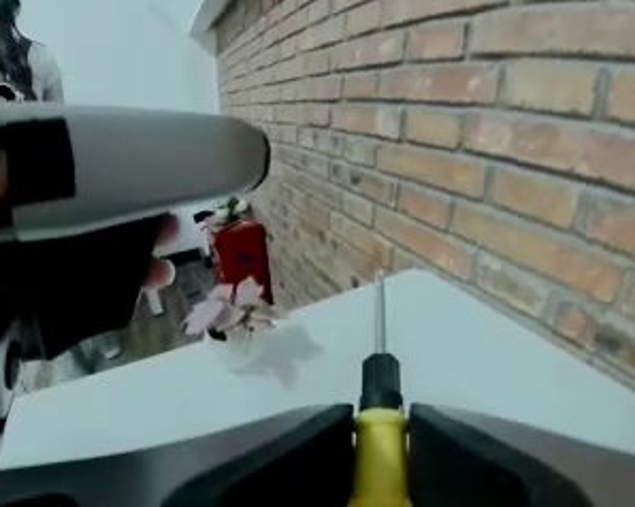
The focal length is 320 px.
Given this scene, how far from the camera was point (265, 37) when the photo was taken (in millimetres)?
903

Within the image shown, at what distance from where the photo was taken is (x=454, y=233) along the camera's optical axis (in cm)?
40.9

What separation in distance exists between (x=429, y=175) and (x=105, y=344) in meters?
1.636

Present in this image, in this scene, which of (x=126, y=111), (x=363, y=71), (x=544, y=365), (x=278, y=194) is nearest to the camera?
(x=126, y=111)

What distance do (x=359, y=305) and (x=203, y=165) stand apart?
342 mm

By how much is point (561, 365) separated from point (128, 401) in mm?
438

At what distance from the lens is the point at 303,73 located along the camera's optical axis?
2.353 feet

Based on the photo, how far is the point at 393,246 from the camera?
54.8 centimetres

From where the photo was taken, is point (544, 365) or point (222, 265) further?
point (222, 265)

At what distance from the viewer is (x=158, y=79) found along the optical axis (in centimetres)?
163.7

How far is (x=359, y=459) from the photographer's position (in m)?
0.099

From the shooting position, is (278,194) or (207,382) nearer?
(207,382)

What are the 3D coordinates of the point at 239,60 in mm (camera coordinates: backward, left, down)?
(-1204, 339, -773)

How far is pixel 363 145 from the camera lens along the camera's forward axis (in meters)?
0.561

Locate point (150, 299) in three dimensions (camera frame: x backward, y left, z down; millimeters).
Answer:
(-1639, 876, 236)

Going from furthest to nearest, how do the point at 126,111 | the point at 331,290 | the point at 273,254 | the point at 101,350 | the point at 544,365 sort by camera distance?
the point at 101,350, the point at 273,254, the point at 331,290, the point at 544,365, the point at 126,111

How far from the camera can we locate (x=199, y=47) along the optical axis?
5.290ft

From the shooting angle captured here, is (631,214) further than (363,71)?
No

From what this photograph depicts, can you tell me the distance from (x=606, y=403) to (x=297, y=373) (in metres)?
0.306

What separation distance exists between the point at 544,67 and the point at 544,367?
31.3 centimetres

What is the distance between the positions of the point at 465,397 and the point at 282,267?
98.8 centimetres

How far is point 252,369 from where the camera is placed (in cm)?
31.9

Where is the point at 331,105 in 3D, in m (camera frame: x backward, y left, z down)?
(-0.632, -0.021, -0.306)
